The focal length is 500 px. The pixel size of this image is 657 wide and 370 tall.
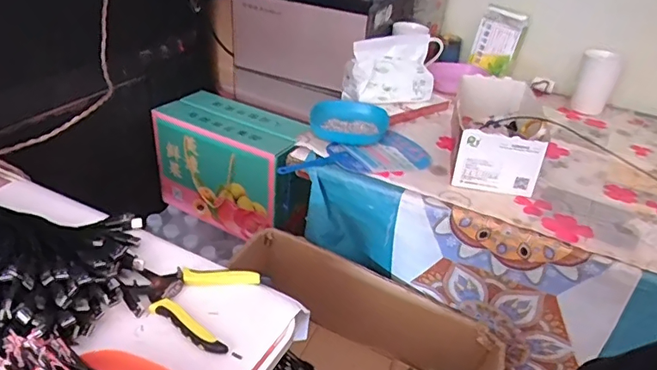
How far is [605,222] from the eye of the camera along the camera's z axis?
2.304 ft

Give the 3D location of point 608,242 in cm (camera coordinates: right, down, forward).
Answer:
(36.6, 7.5, 65.5)

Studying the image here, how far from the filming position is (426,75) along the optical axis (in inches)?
36.58

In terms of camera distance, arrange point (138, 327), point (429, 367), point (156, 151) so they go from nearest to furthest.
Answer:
1. point (138, 327)
2. point (429, 367)
3. point (156, 151)

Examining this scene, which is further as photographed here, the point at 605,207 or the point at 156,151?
the point at 156,151

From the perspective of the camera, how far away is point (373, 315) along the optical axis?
2.770 feet

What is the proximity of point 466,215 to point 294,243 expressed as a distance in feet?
0.947

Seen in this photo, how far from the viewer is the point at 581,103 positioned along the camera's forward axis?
1.112m

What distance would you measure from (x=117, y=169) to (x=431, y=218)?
26.43 inches

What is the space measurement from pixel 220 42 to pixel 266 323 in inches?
29.73

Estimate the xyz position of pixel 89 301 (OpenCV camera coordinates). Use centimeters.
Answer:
(-24.7, 12.1, 51.8)

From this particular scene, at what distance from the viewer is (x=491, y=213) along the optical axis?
2.305 feet

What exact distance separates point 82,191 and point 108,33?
321 mm

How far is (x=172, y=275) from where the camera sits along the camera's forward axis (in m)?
0.575

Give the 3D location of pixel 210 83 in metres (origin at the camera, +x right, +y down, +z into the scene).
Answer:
(-0.277, -0.239, 1.175)

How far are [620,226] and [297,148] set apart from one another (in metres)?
0.486

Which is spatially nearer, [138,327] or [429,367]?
[138,327]

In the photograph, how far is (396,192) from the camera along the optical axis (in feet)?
2.417

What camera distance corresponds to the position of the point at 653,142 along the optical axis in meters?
0.933

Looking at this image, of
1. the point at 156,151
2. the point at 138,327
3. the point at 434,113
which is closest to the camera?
the point at 138,327

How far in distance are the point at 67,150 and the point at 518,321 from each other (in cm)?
85.9

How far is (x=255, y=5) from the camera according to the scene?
1.000 m

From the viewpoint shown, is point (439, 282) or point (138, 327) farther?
point (439, 282)
